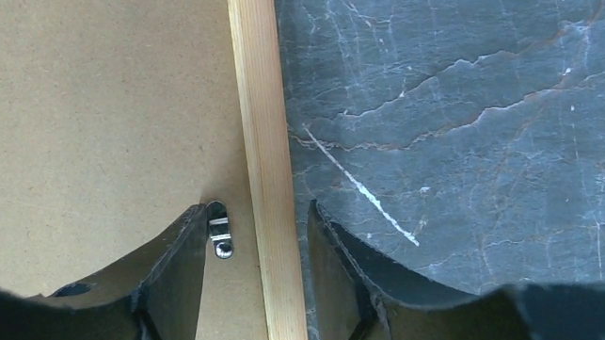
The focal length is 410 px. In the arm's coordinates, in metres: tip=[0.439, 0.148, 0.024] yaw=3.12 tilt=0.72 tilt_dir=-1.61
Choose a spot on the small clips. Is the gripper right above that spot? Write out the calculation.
Small clips: at (219, 234)
Spot straight below the gripper: (257, 212)
Gap right in the image ≈ -0.015 m
Gap up in the image ≈ -0.011 m
Image right, in the arm's axes = (cos(yaw), sin(yaw)) = (cos(3.12), sin(3.12)) = (-1.000, 0.022)
Image up, in the arm's axes = (-sin(yaw), cos(yaw)) = (-0.022, -1.000)
Move = gap right * image right + gap up * image up = -0.015 * (-1.000, 0.022) + (-0.011) * (-0.022, -1.000) = (0.015, 0.011) m
Goal = tip + move = (0.439, 0.148) + (0.015, 0.011) = (0.454, 0.159) m
Length of the move = sqrt(0.015^2 + 0.011^2) = 0.019 m
Lined up (within 0.02 m)? 0.019 < 0.02, so yes
